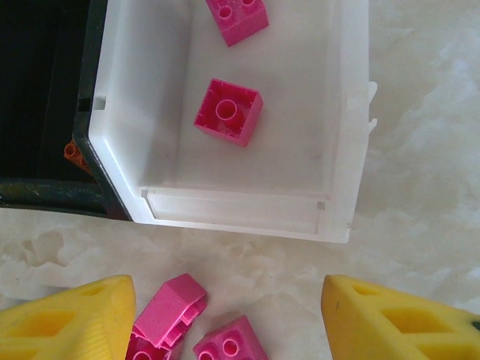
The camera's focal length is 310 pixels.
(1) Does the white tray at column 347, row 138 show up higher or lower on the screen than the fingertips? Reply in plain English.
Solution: In the photo, the white tray at column 347, row 138 appears higher than the fingertips.
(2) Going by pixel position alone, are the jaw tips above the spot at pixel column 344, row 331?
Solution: Yep.
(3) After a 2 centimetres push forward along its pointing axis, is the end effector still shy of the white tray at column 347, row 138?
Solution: yep
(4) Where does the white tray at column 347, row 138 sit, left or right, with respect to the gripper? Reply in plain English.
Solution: Horizontally, the white tray at column 347, row 138 is offset from the gripper to the right.
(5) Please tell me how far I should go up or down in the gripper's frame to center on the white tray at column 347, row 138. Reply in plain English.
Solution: The up/down offset of the white tray at column 347, row 138 from the tool axis, in gripper coordinates, is 3.4 centimetres up.
